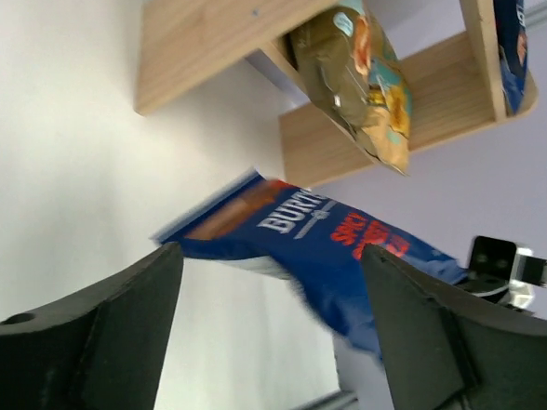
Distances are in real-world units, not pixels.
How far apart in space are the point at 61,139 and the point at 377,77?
433mm

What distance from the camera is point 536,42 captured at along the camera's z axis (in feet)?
2.44

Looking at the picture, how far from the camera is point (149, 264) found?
120mm

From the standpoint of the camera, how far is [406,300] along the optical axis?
102 mm

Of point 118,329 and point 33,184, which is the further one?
point 33,184

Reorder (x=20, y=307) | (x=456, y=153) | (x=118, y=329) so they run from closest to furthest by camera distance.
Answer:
(x=118, y=329), (x=20, y=307), (x=456, y=153)

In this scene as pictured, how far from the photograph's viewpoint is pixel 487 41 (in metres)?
0.42

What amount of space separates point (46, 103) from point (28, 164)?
7.6cm

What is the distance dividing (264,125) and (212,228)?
58.3cm

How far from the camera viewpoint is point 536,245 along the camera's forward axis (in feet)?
2.22

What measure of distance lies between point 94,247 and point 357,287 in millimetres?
307

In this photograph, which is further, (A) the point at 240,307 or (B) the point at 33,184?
(A) the point at 240,307

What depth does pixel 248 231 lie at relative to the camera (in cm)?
23.2

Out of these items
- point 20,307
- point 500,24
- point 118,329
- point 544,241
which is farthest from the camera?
point 544,241

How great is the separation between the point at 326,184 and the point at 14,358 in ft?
3.06

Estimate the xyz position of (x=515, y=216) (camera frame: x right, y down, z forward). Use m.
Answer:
(0.482, 0.022, 0.705)

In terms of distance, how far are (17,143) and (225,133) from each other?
1.155ft

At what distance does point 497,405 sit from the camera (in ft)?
0.21

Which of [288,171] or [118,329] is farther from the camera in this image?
[288,171]

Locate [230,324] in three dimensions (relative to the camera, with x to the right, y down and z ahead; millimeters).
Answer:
(-64, 176, 535)

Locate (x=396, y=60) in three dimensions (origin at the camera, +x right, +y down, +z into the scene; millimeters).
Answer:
(211, -247, 617)

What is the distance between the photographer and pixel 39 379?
61mm

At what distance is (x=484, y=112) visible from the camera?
592 millimetres
